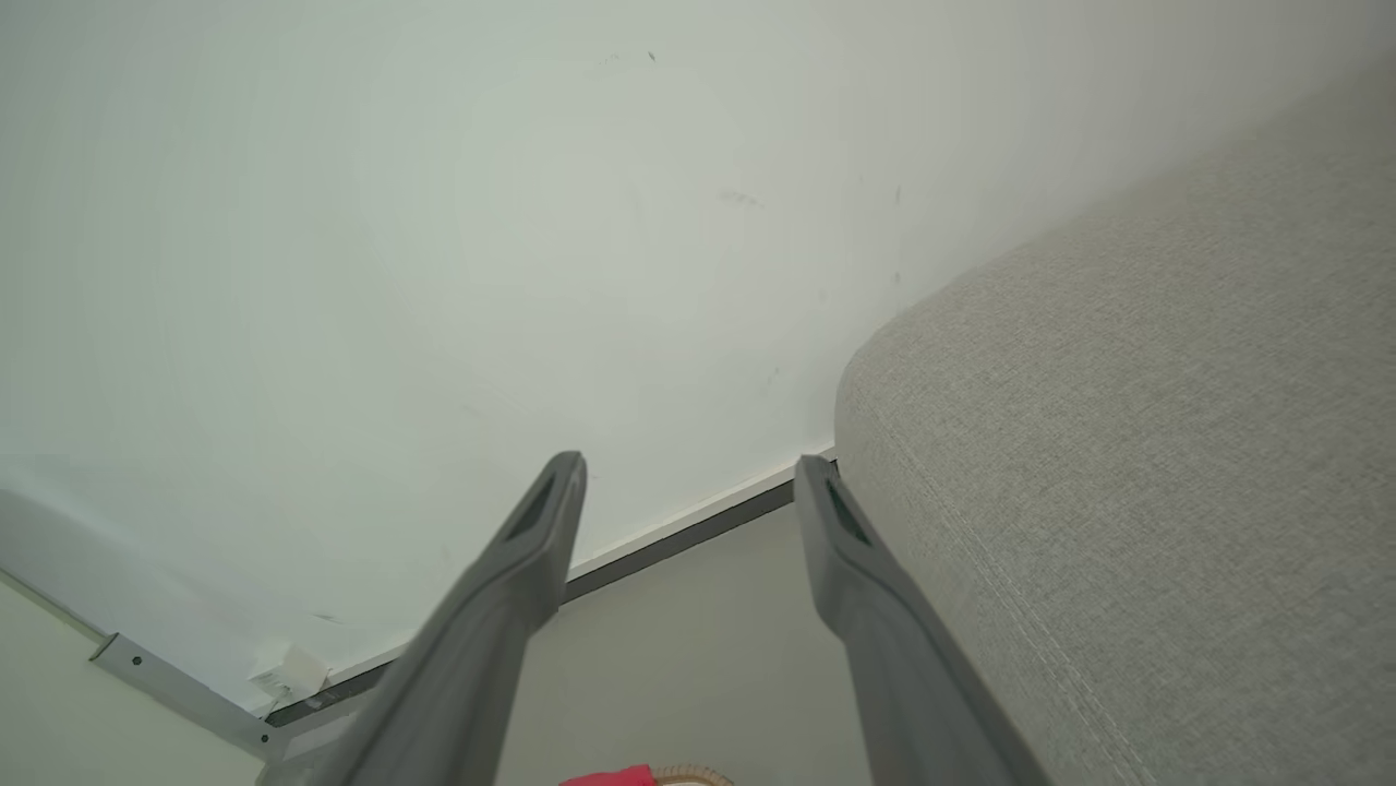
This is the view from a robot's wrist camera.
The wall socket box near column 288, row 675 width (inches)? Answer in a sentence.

The breadth of the wall socket box near column 288, row 675 is about 4.6 inches.

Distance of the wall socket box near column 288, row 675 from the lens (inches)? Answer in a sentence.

The estimated depth of the wall socket box near column 288, row 675 from the camera is 35.9 inches.

